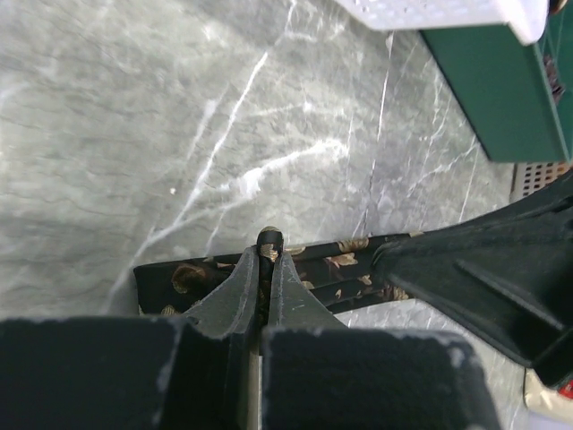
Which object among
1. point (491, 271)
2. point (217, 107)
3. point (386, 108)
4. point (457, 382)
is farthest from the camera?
point (386, 108)

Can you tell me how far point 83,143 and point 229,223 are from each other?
7.7cm

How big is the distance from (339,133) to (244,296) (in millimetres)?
181

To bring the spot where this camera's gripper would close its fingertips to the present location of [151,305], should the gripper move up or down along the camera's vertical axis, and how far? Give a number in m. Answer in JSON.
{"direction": "down", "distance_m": 0.021}

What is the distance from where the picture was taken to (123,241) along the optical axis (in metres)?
0.150

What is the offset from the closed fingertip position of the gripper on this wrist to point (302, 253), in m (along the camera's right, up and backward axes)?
(0.016, -0.004, -0.065)

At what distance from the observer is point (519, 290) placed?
149mm

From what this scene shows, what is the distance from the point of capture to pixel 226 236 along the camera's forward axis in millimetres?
185

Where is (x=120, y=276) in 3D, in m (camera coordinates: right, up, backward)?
(-0.071, -0.025, -0.149)

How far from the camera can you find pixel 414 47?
32.0cm

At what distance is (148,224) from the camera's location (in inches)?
6.18

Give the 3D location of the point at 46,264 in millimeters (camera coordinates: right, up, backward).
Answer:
(-90, -18, -131)

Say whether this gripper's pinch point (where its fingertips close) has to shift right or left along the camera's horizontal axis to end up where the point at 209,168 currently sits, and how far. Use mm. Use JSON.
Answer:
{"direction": "left", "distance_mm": 33}

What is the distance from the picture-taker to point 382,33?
0.284 meters

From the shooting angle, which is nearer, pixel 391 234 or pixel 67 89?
pixel 67 89

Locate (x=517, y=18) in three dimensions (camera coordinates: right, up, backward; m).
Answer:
(0.127, 0.109, -0.190)

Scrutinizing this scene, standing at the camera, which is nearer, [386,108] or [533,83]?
[386,108]

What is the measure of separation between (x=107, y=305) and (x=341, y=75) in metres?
0.206

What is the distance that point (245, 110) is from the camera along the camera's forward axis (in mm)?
192

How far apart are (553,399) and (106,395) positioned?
2.523 ft

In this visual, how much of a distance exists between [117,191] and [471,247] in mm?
152

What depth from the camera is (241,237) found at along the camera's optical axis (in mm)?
192

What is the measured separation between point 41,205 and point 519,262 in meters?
0.192

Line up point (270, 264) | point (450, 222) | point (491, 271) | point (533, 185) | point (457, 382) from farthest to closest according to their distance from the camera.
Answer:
1. point (533, 185)
2. point (450, 222)
3. point (491, 271)
4. point (270, 264)
5. point (457, 382)

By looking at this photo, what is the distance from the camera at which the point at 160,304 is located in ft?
0.506

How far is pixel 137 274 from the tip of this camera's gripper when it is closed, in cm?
5.8

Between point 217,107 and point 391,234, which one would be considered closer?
point 217,107
